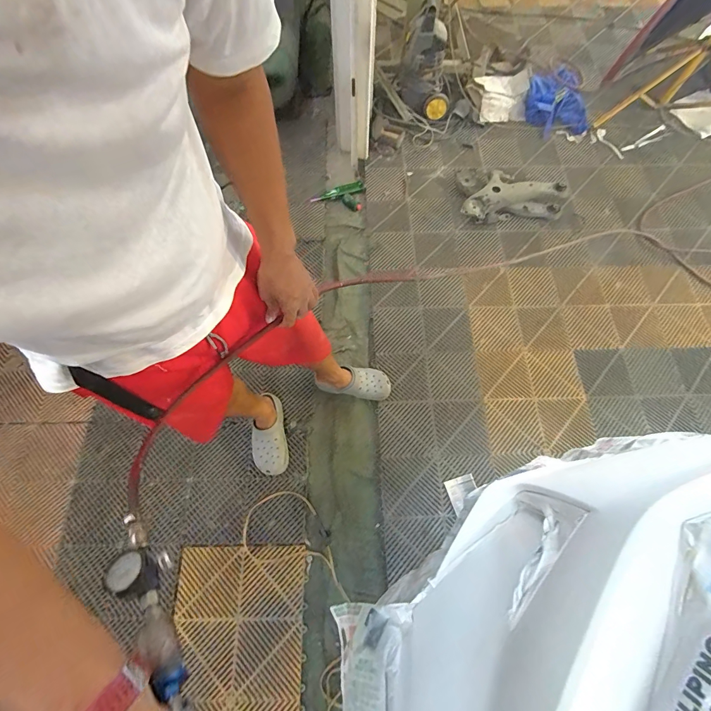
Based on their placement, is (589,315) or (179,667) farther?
(589,315)

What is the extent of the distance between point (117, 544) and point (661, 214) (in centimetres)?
261.5

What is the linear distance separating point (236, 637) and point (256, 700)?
162 mm

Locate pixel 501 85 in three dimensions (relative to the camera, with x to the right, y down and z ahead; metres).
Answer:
(0.747, -1.381, 1.835)

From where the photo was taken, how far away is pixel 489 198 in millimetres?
1579

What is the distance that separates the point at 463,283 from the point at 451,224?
28.9 centimetres

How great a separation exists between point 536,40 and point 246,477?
271.8 cm

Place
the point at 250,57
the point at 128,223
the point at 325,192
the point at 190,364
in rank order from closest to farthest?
the point at 128,223 < the point at 250,57 < the point at 190,364 < the point at 325,192

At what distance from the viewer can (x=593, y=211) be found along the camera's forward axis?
5.925 feet

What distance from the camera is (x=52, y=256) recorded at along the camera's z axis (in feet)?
0.84

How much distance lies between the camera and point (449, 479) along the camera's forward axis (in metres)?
1.25

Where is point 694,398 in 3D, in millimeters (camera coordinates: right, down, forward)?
(1283, 164, 1355)

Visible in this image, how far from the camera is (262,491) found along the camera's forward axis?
123.2 cm

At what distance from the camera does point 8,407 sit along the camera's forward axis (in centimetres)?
130.5

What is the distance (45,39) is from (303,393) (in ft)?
4.06

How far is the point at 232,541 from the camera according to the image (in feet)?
3.85

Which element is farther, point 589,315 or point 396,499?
point 589,315

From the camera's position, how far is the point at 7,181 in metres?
0.21

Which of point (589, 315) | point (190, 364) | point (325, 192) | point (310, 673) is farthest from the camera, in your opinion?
point (325, 192)

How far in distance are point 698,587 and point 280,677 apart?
1151 mm

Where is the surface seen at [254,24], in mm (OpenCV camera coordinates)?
(-90, -295, 320)

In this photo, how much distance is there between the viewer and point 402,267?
1.56m

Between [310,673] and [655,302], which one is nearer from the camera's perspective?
[310,673]
